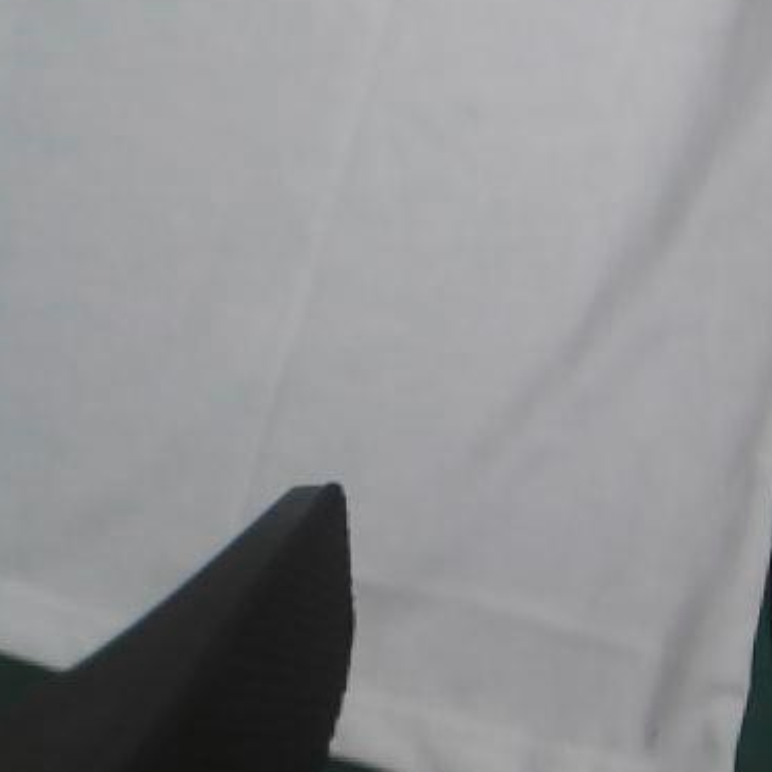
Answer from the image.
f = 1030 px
Query: Euclidean distance, fingertips → the T-shirt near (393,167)?
A: 0.23 m B: 0.12 m C: 0.42 m
Result: A: 0.23 m
